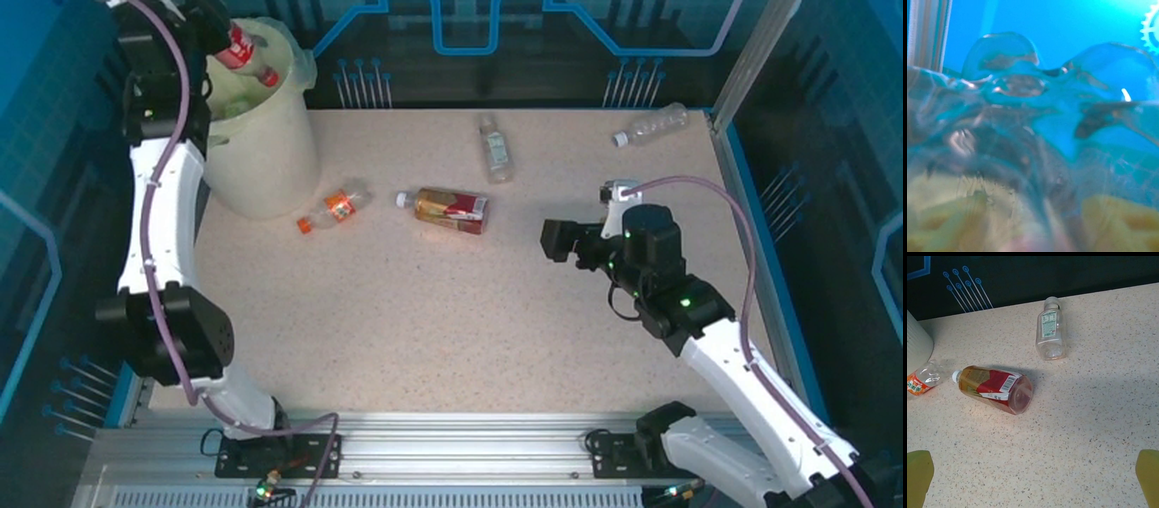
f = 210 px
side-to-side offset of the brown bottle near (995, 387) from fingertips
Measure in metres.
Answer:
0.063 to the left
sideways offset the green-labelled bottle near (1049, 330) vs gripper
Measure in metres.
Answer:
0.035 to the right
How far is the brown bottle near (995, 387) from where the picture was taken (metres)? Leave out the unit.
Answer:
0.356
